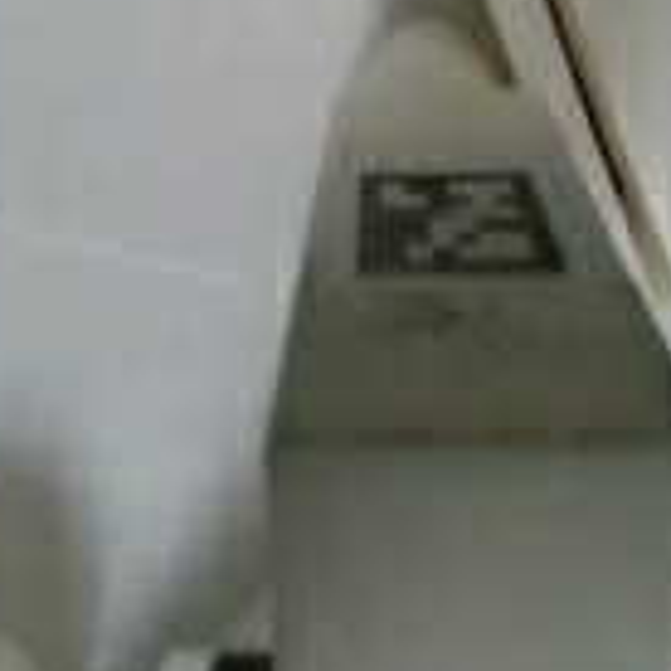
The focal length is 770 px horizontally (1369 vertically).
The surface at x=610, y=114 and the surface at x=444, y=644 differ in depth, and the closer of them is the surface at x=444, y=644.
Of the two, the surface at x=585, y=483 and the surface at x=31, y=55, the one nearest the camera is the surface at x=585, y=483.
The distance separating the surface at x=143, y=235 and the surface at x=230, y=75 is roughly 2.3 cm.
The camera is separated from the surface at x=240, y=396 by 14.8 cm.
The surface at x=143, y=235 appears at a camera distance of 14.2 cm.
